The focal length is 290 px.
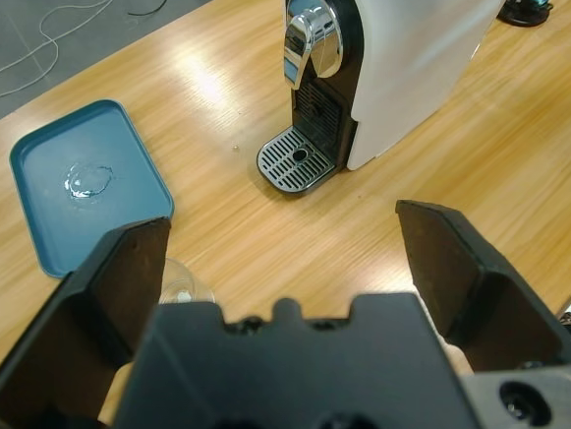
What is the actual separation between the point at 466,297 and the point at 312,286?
0.26 meters

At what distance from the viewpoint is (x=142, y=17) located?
171.7cm

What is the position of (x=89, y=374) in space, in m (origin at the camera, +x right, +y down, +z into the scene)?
(-0.051, 0.041, 0.072)

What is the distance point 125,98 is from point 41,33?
192.4cm

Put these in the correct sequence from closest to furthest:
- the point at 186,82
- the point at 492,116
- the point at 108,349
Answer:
the point at 108,349 → the point at 492,116 → the point at 186,82

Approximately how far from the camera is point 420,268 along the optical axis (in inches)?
3.99

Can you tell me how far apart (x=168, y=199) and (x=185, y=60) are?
0.25 m

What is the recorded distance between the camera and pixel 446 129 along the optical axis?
0.41 m

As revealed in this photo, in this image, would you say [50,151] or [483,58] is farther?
[483,58]

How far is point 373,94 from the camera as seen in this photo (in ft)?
0.90

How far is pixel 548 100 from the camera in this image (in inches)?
16.81

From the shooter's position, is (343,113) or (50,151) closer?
(343,113)

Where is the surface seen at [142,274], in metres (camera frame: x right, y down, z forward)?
(-0.047, 0.020, 0.096)

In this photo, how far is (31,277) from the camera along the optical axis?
34.2cm

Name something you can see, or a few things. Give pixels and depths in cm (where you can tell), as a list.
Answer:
- long wooden table (258, 238): 35.5 cm
- small clear drinking glass (181, 287)

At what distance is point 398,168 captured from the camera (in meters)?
0.39

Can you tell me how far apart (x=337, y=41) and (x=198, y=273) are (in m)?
0.27

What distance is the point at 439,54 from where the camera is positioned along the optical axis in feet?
0.97
